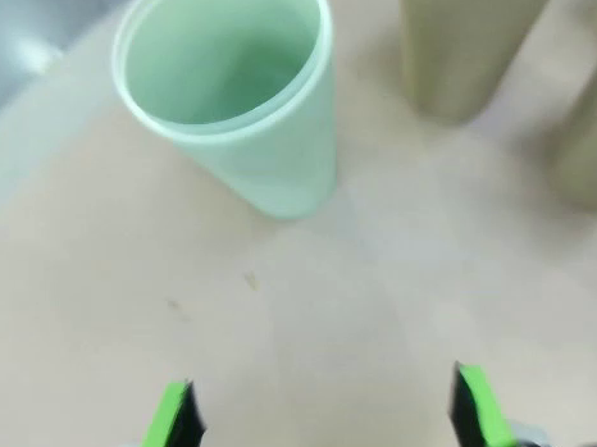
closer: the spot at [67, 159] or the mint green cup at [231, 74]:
mint green cup at [231, 74]
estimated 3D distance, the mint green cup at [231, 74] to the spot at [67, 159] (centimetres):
19.7
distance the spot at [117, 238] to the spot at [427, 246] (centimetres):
22.4
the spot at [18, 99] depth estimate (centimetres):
154.4
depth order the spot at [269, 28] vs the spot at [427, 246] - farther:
spot at [427, 246]
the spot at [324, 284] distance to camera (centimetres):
30.4
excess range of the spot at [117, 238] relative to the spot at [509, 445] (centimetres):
24.2
